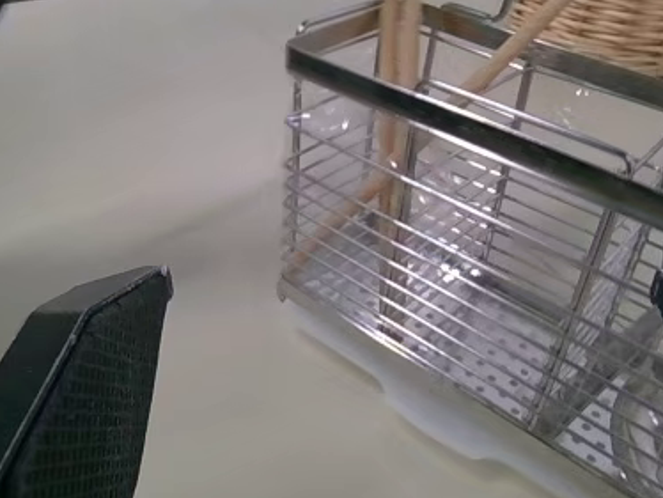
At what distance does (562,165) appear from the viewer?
20.3 centimetres

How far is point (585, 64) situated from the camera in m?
0.242

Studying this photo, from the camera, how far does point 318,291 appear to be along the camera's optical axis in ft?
1.117

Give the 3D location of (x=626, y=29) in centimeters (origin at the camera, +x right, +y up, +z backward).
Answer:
(24.8, 18.5, -59.0)

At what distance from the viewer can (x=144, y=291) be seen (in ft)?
0.302

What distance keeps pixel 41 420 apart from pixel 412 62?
26.3cm

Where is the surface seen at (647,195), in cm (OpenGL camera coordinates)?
(8.6, 1.4, -19.2)

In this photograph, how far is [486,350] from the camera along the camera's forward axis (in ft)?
1.059

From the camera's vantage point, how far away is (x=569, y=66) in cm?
24.7

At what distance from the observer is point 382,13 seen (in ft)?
0.960

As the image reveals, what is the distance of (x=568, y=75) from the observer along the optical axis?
10.12 inches

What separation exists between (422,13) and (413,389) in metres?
0.165

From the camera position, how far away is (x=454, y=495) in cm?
27.8

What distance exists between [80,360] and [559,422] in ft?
0.792

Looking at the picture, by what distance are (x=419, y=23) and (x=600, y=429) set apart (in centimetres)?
18.1

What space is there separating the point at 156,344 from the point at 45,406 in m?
0.033

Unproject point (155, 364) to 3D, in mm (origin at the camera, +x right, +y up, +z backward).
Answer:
(-24, -16, -95)
